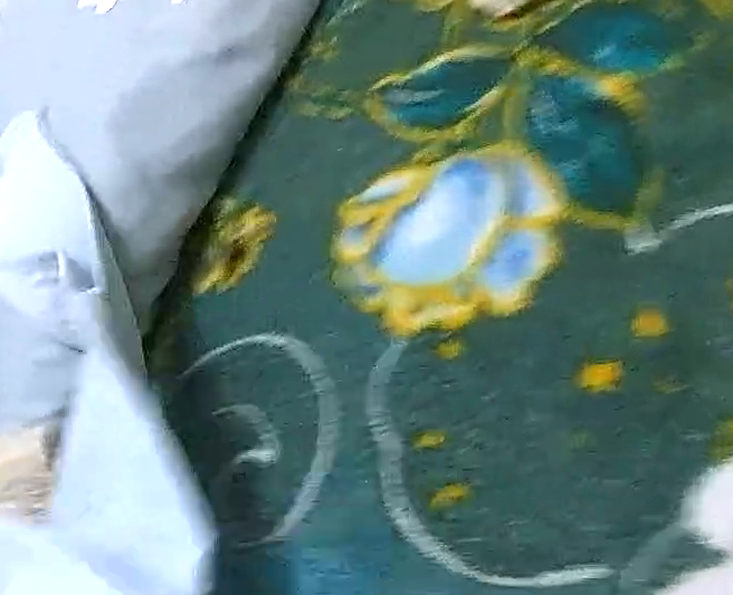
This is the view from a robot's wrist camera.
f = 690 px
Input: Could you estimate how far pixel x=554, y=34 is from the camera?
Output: 22.6 cm
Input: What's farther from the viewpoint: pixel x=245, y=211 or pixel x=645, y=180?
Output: Pixel x=245, y=211
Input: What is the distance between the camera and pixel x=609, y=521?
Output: 16.5 cm
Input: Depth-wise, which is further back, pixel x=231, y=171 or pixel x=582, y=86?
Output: Pixel x=231, y=171
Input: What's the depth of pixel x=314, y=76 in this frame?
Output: 29.1 cm
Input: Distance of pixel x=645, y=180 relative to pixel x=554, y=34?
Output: 7.0 cm
